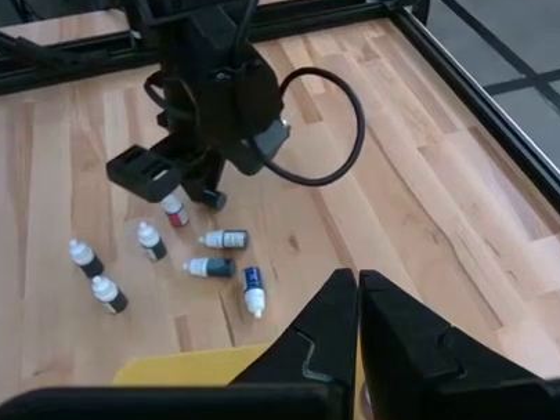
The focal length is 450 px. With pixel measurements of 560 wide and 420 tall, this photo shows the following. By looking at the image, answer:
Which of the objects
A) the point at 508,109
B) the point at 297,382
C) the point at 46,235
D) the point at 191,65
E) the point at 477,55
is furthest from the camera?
the point at 477,55

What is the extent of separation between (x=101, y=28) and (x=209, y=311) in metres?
0.546

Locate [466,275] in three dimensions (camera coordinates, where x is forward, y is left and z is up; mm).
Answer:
(417, -179, -63)

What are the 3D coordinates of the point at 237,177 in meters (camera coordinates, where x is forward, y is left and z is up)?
(0.520, 0.047, 0.037)

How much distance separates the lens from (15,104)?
2.086 ft

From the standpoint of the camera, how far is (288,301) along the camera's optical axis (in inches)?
16.41

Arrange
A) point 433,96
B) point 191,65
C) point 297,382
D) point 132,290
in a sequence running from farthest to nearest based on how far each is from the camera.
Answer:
1. point 433,96
2. point 132,290
3. point 191,65
4. point 297,382

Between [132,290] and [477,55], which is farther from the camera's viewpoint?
[477,55]

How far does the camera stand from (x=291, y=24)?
692 mm

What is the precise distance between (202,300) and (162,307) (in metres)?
0.037

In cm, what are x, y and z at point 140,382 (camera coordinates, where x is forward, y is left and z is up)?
(32.4, 9.7, -12.1)

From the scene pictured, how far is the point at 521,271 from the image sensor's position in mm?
414

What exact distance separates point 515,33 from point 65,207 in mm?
2329

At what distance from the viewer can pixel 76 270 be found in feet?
1.506

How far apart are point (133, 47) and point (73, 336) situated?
17.17 inches

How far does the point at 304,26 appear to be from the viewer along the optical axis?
2.288 feet

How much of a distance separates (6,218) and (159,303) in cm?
21.3

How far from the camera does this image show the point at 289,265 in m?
0.441

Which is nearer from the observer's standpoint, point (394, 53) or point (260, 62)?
point (260, 62)

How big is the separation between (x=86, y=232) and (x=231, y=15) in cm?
29.1

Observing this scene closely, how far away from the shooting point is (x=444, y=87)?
596 millimetres

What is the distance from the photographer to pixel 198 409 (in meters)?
0.036

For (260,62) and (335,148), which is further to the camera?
(335,148)
